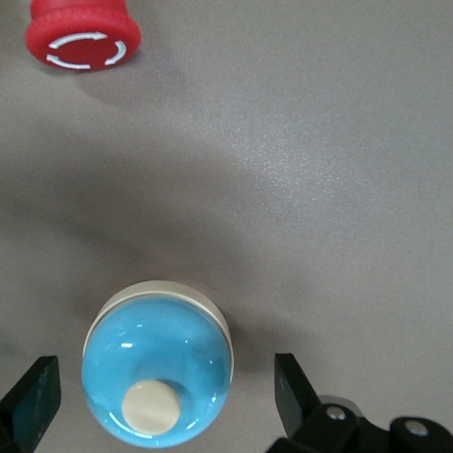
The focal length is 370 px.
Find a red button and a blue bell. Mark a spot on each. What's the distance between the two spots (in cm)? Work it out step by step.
Red button: at (83, 36), depth ≈ 11.7 cm
Blue bell: at (158, 372), depth ≈ 12.3 cm
Difference in the image plane ≈ 11.3 cm
Depth difference = 12.3 - 11.7 = 0.6 cm
Straight-line distance = √(difference in the image plane² + depth difference²) = √(11.3² + 0.6²) = 11.3 cm
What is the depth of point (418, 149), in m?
0.149
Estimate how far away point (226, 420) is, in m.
0.167
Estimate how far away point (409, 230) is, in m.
0.154
